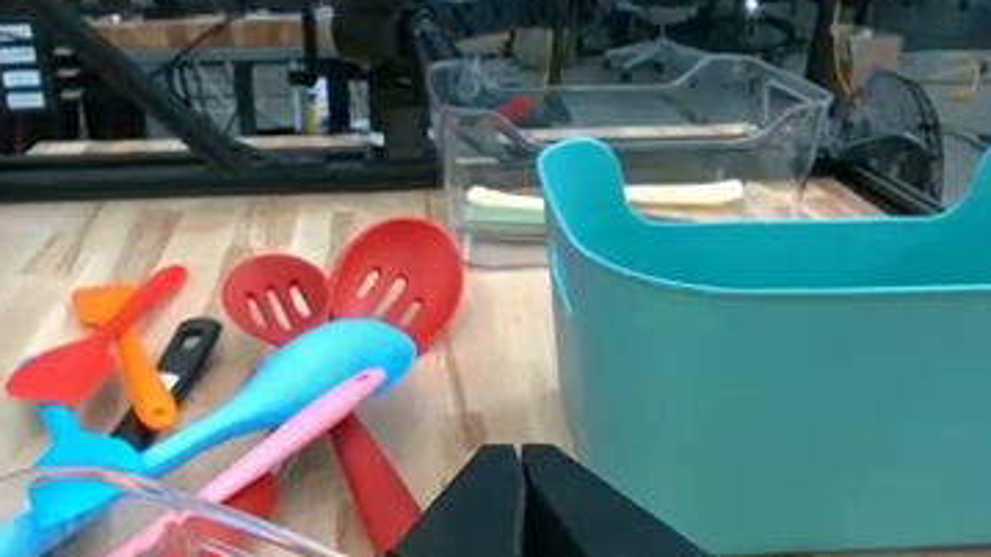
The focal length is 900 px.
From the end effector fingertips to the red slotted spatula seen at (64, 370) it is 38cm.
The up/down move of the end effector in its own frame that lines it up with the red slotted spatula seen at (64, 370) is 11cm down.
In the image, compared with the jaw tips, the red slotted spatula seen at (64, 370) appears higher.
